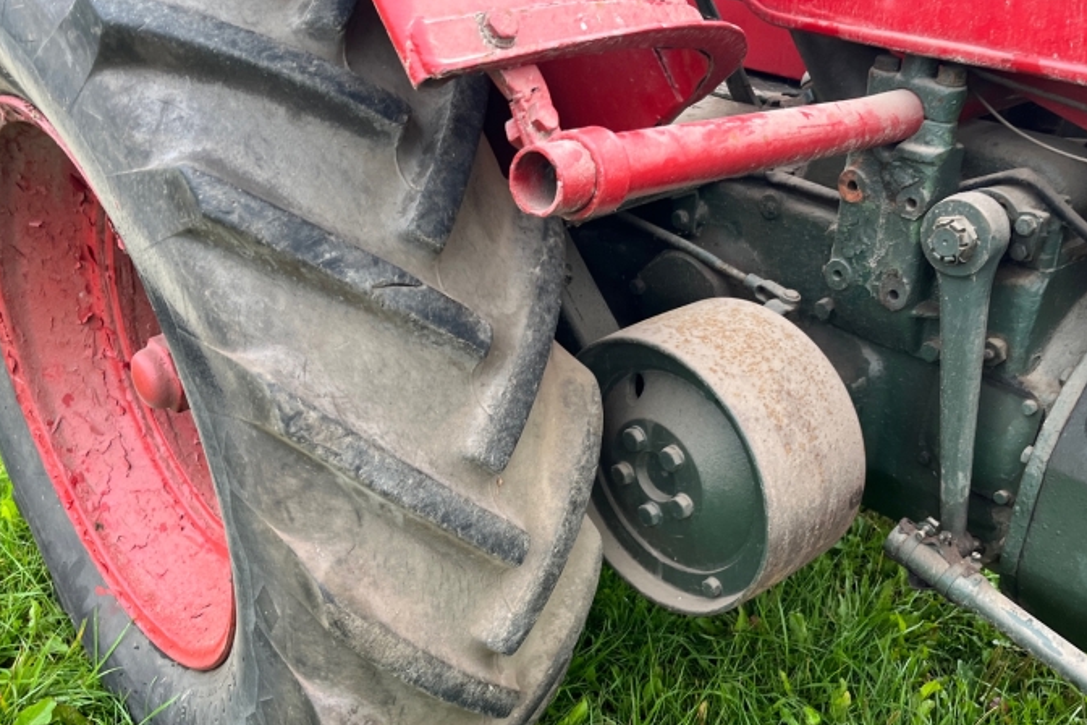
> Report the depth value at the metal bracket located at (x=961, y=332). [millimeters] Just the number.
1874
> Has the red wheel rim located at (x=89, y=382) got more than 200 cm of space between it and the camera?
yes
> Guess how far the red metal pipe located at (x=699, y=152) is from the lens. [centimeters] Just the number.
167.5
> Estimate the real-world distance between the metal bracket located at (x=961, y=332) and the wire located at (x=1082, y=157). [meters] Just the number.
0.222
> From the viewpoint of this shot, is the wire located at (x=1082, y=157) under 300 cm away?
yes
